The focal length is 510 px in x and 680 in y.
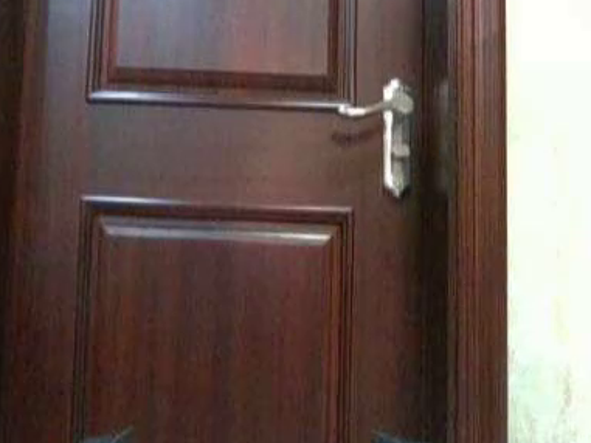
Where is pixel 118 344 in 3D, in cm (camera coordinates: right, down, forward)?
(-28.8, 15.0, 78.7)

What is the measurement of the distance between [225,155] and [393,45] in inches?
12.50

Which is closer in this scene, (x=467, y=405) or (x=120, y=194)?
(x=467, y=405)

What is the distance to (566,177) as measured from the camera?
0.794 m

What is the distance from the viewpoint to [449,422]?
2.428ft

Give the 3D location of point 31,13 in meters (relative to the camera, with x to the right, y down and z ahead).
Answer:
(-0.449, -0.268, 0.830)

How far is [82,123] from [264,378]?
44.2 cm

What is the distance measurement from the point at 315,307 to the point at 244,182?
0.196 meters

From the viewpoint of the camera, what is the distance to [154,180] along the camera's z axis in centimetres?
82.6

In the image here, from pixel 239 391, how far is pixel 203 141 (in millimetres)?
317

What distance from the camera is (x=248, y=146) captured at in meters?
0.853

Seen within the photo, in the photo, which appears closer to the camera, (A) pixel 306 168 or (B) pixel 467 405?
(B) pixel 467 405

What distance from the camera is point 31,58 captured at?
82.1cm

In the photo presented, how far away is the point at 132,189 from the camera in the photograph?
0.820 metres

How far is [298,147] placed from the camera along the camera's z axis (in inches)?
33.97

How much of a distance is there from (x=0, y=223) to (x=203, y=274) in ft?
1.074

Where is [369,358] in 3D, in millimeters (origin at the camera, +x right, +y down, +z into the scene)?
(120, 169, 836)

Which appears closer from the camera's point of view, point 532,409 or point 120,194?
point 532,409

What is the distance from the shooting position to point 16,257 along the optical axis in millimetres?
778

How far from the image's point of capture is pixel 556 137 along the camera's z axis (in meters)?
0.799

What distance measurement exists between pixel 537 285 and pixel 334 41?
43.0 centimetres
